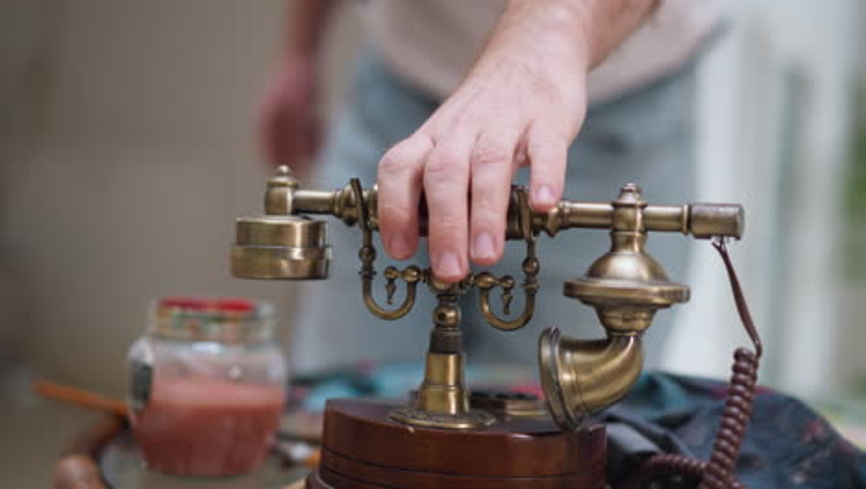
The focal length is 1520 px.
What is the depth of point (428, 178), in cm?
66.4
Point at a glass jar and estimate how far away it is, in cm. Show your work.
Pixel: (206, 386)
Edge pixels: (197, 475), (217, 300)
Size in pixels = sqrt((217 - 197)^2 + (475 - 300)^2) = 176 px
Actual size ≈ 9.8 cm
Distance = focal length * actual size / size in pixels = 1520 * 9.8 / 176 = 84.6 cm
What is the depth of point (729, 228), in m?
0.654
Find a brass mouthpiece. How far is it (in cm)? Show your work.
Pixel: (618, 315)
Edge pixels: (565, 428), (644, 202)
Size in pixels = sqrt((644 - 565)^2 + (428 - 202)^2) = 239 px
Actual size ≈ 10.4 cm
Distance = focal length * actual size / size in pixels = 1520 * 10.4 / 239 = 66.1 cm
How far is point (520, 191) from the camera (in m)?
0.676
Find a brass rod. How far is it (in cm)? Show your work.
Pixel: (559, 215)
Edge pixels: (293, 204), (741, 223)
Size in pixels = sqrt((741 - 293)^2 + (223 - 204)^2) = 448 px
Actual size ≈ 19.5 cm
Distance = focal length * actual size / size in pixels = 1520 * 19.5 / 448 = 66.2 cm
